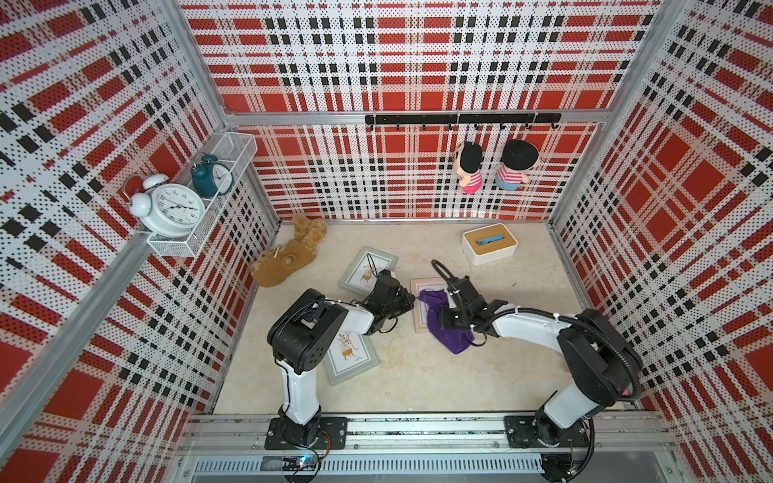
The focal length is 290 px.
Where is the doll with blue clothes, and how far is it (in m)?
(519, 156), 0.940 m
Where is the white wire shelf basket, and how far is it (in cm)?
(236, 151), 92.1 cm
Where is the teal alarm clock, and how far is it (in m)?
(212, 178), 0.721 m
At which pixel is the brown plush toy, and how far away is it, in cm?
(274, 266), 98.1 cm
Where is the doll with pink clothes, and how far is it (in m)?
(468, 157), 0.949 m
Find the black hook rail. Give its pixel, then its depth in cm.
(554, 119), 90.0 cm
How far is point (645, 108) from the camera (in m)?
0.815
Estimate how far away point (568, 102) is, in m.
0.898
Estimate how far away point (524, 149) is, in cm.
95.1
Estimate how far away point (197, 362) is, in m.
0.808
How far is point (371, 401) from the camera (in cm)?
81.0
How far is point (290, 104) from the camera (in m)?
0.896
